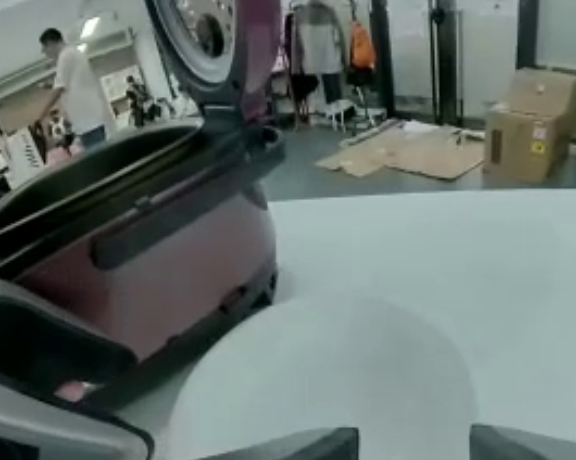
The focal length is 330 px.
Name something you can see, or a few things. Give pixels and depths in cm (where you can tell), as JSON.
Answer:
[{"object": "cooker", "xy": [129, 259], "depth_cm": 23.0}, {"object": "tray", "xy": [346, 389]}]

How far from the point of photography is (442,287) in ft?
1.03

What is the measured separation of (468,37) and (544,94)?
106.5cm

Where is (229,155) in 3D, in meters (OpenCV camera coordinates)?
(-0.048, -0.059, 0.274)

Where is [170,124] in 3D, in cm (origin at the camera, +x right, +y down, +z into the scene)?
(-13.6, -11.8, 38.7)

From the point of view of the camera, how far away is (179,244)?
0.25m

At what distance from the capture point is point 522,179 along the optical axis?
180.9cm

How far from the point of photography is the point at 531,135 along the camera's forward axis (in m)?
1.64

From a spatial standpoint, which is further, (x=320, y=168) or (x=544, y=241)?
(x=320, y=168)

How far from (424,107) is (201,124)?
3.36 meters

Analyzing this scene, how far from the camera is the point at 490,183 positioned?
192.8 cm

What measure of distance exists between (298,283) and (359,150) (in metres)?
2.73

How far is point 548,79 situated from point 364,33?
1785mm

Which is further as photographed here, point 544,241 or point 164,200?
point 544,241

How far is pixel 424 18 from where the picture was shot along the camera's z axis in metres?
2.65

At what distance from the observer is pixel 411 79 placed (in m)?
3.09

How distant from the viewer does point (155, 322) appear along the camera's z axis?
26.1 cm
